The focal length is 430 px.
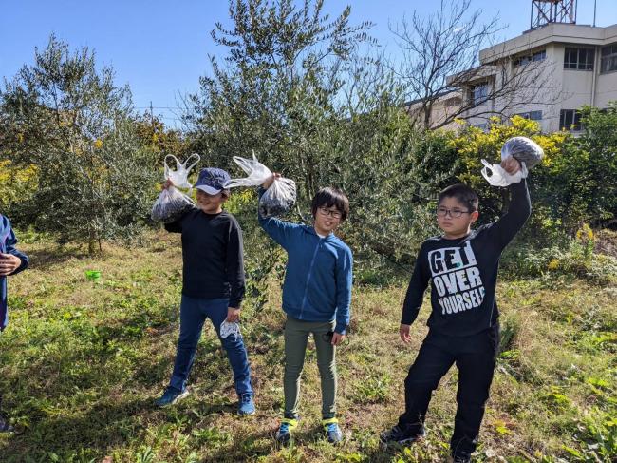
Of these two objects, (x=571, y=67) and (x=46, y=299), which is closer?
(x=46, y=299)

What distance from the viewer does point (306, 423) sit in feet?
9.77

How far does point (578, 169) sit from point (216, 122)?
6985mm

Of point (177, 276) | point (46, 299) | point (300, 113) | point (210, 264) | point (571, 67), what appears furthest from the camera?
point (571, 67)

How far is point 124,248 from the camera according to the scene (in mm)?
8922

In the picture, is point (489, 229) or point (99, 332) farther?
point (99, 332)

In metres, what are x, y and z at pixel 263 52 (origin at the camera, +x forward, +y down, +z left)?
(3.91, -1.64, 0.41)

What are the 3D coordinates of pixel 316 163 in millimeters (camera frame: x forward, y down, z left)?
(3811, -601, -72)

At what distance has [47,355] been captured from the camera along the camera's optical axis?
3.96m

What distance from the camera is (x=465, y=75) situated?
12227 mm

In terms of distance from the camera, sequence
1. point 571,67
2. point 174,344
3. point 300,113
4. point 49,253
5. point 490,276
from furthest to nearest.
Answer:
point 571,67 → point 49,253 → point 174,344 → point 300,113 → point 490,276

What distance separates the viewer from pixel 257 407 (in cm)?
322

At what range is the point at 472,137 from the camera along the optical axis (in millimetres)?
8617

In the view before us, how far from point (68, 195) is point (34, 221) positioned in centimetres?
286

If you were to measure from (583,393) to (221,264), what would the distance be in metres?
2.96

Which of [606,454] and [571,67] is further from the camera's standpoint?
[571,67]

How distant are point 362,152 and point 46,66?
685cm

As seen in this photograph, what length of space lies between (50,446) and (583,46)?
27.7m

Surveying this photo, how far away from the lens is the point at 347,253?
8.68ft

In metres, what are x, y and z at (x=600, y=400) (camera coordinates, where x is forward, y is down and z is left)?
(3.23, 1.28, -2.21)

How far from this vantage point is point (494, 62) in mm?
13430

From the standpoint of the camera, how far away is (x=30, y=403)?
3.22 metres

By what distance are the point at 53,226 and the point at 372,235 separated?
7.01 metres
